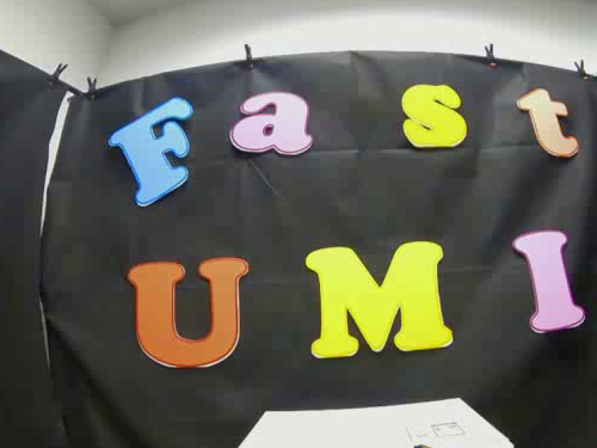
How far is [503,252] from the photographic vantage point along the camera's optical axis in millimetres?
854

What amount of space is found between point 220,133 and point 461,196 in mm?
677

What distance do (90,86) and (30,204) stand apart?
20.41 inches

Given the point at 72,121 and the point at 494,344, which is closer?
the point at 494,344

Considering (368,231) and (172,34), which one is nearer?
(368,231)

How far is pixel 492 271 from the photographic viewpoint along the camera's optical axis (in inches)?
33.09

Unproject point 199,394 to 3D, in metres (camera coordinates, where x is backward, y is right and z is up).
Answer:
(-0.798, -0.243, -0.447)

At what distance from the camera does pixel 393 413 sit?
0.590 m

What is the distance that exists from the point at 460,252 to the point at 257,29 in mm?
1081

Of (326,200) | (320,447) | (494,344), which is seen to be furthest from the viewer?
(326,200)

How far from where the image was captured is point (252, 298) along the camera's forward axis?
0.878 meters

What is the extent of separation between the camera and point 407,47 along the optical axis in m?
1.128

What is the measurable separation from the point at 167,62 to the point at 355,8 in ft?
2.299

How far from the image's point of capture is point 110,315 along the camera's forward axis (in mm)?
855

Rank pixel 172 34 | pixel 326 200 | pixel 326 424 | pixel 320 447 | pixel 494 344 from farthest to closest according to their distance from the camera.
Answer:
1. pixel 172 34
2. pixel 326 200
3. pixel 494 344
4. pixel 326 424
5. pixel 320 447

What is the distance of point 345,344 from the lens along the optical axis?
0.827 metres

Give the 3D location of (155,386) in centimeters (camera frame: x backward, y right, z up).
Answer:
(-80.2, -35.7, -42.9)

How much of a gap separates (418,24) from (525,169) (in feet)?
2.396

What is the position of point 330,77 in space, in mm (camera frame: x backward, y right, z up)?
(-1070, 85, 505)

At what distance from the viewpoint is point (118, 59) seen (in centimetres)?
122.9

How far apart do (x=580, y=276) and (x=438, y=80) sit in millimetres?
763

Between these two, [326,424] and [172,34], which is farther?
[172,34]

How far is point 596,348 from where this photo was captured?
718mm
